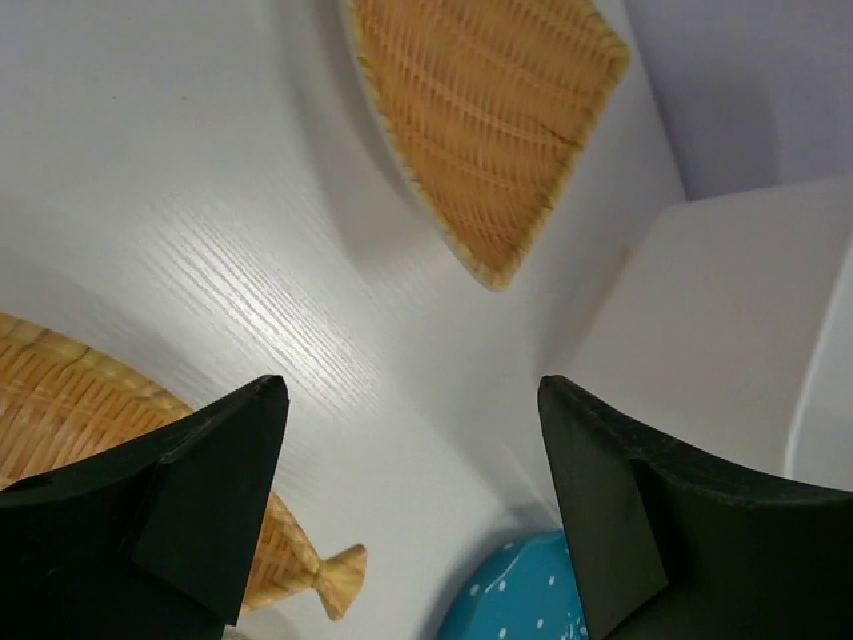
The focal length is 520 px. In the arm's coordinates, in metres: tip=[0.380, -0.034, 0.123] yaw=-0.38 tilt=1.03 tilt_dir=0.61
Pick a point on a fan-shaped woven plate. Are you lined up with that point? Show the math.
Fan-shaped woven plate: pixel (489, 92)
Going straight down, the gripper lands at: (246, 347)
Error right in the image ≈ 0.150 m
Error up in the image ≈ 0.140 m
Image right, in the arm's axes = (cos(yaw), sin(yaw)) = (cos(-0.38), sin(-0.38)) = (0.929, -0.371)
Image up, in the arm's axes = (-sin(yaw), cos(yaw)) = (0.371, 0.929)
Move = error right × image right + error up × image up = 0.150 × (0.929, -0.371) + 0.140 × (0.371, 0.929) = (0.191, 0.074) m
New position = tip + move = (0.380, -0.034) + (0.191, 0.074) = (0.571, 0.040) m
Distance to move = √(0.191² + 0.074²) = 0.205 m
Lined up (within 0.02 m)? 0.205 ≥ 0.02, so no
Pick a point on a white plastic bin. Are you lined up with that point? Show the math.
White plastic bin: pixel (700, 346)
Going straight down, the gripper lands at: (246, 347)
Error right in the image ≈ 0.231 m
Error up in the image ≈ -0.011 m
Image right, in the arm's axes = (cos(yaw), sin(yaw)) = (cos(-0.38), sin(-0.38)) = (0.929, -0.371)
Image up, in the arm's axes = (-sin(yaw), cos(yaw)) = (0.371, 0.929)
Move = error right × image right + error up × image up = 0.231 × (0.929, -0.371) + (-0.011) × (0.371, 0.929) = (0.211, -0.096) m
New position = tip + move = (0.380, -0.034) + (0.211, -0.096) = (0.591, -0.130) m
Distance to move = √(0.211² + (-0.096)²) = 0.232 m
Lined up (within 0.02 m)? 0.232 ≥ 0.02, so no
